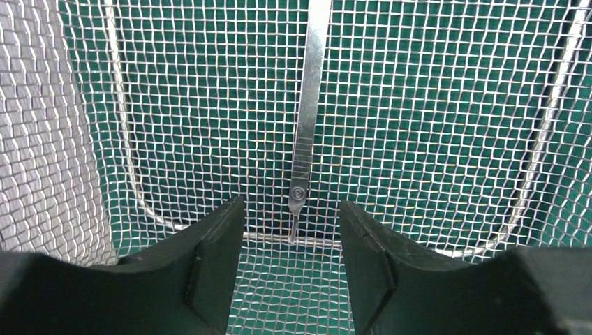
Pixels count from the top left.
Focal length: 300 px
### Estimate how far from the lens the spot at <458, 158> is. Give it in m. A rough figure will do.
0.15 m.

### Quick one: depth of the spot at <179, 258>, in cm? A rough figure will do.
About 7 cm.

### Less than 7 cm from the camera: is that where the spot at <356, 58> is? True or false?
false

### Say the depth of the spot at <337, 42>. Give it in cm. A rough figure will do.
The depth is 14 cm.

